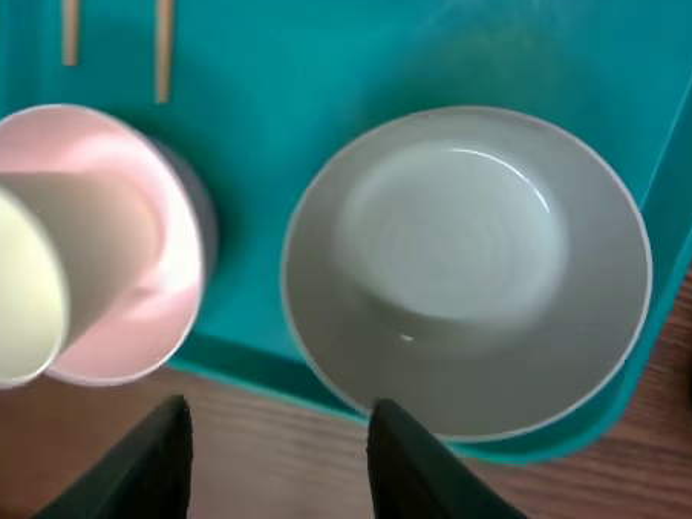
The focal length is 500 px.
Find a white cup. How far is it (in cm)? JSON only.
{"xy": [8, 310], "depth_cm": 18.2}
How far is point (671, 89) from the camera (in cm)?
18.0
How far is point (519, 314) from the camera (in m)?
0.21
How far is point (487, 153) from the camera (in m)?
0.19
